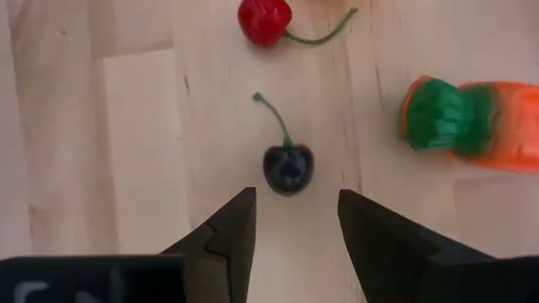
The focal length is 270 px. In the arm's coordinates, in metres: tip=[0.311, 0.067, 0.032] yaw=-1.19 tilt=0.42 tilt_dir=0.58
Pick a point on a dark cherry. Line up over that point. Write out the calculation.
Dark cherry: pixel (289, 159)
Going straight down, the gripper lands at: (295, 195)
Error right in the image ≈ -0.003 m
Error up in the image ≈ 0.017 m
Image right, in the arm's axes = (cos(yaw), sin(yaw)) = (cos(-1.19), sin(-1.19)) = (0.372, -0.928)
Image up, in the arm's axes = (-sin(yaw), cos(yaw)) = (0.928, 0.372)
Move = error right × image right + error up × image up = -0.003 × (0.372, -0.928) + 0.017 × (0.928, 0.372) = (0.015, 0.009) m
Target = tip + move = (0.311, 0.067) + (0.015, 0.009) = (0.326, 0.076) m
Distance to move = √(0.015² + 0.009²) = 0.017 m
Lined up to begin with (within 0.02 m)? 0.017 < 0.02, so yes
